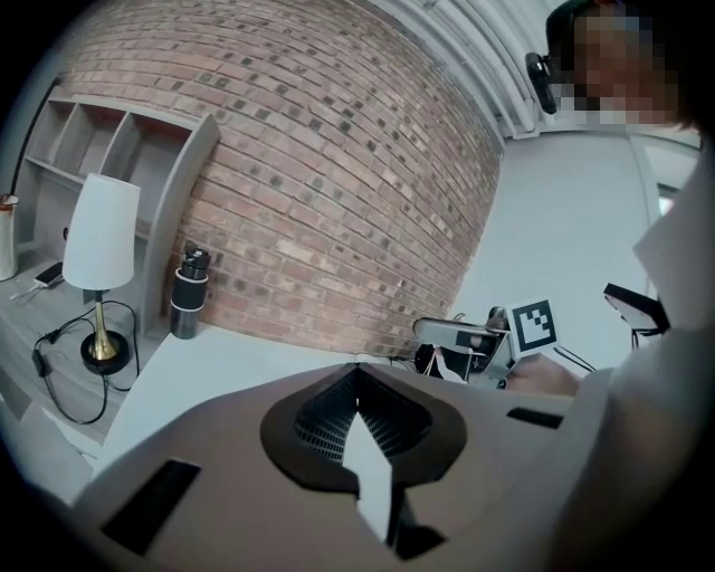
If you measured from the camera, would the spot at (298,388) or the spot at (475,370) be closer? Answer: The spot at (298,388).
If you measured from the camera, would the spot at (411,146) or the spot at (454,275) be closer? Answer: The spot at (411,146).
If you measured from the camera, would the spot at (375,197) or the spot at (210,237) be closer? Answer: The spot at (210,237).
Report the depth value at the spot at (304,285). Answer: Around 0.579 m.
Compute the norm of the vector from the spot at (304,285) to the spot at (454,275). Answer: Around 0.866 m.
